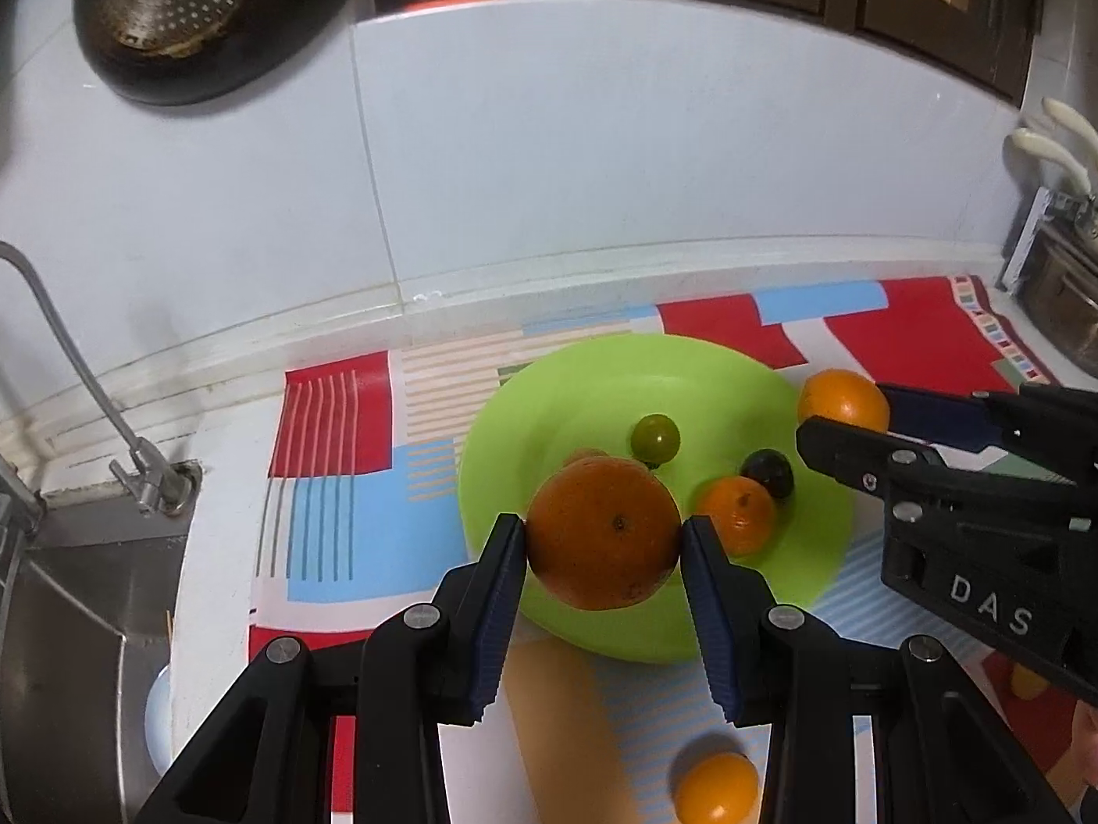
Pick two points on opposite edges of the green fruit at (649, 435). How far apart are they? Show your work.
Physical span ≈ 2.8 cm
Endpoints: (637, 422), (672, 458)
Apparent span = √((672 - 637)² + (458 - 422)²) = 50 px
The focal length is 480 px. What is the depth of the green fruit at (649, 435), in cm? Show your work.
Depth = focal length · physical span / apparent span = 480 · 2.8 / 50 = 26.9 cm
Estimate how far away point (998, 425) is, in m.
0.11
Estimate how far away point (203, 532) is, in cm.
22.8
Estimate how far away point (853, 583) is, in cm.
22.1
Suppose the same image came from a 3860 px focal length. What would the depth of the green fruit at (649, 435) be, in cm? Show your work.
Depth = focal length · physical span / apparent span = 3860 · 2.8 / 50 = 216.2 cm
